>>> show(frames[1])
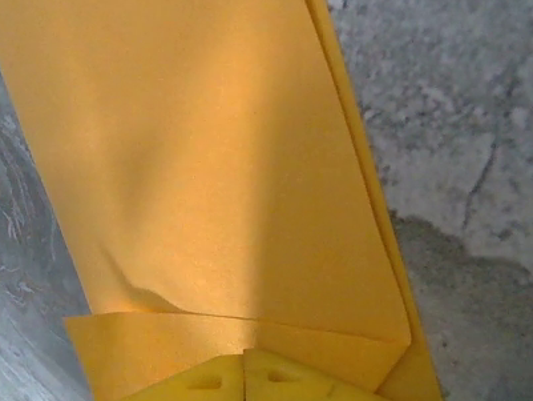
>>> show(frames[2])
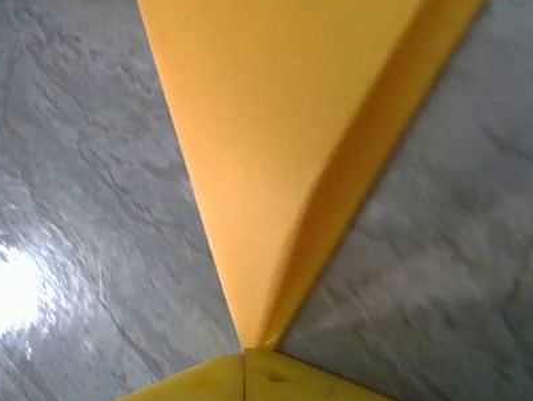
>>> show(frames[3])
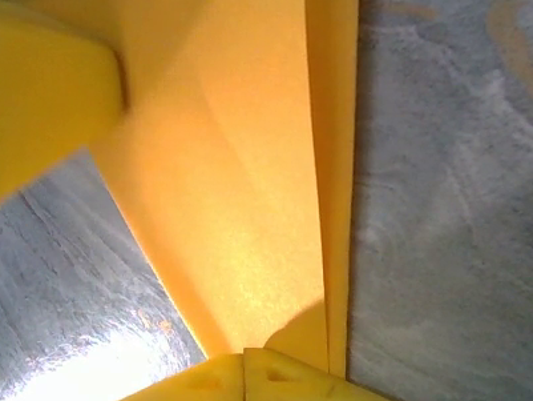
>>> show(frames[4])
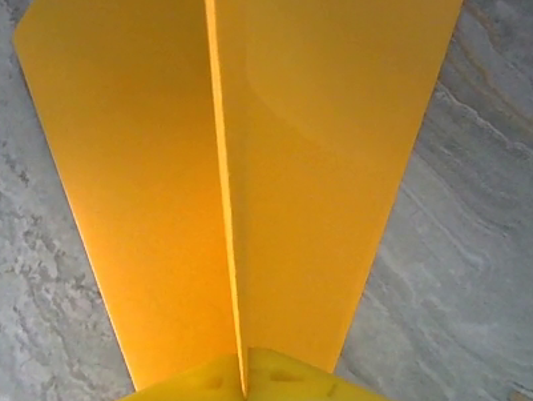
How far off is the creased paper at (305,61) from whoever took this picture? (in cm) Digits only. 11.7
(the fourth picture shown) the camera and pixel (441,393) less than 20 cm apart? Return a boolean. true
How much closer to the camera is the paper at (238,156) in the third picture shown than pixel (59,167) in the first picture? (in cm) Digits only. 4.3
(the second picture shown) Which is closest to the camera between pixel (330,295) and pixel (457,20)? pixel (457,20)
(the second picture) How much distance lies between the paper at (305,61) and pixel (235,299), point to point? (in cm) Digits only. 4.3
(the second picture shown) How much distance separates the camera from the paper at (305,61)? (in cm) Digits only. 7.1
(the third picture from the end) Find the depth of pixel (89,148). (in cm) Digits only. 10.7
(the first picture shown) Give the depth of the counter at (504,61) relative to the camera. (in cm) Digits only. 5.0
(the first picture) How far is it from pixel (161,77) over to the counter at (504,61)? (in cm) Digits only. 5.4
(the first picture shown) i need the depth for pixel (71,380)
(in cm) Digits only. 17.4
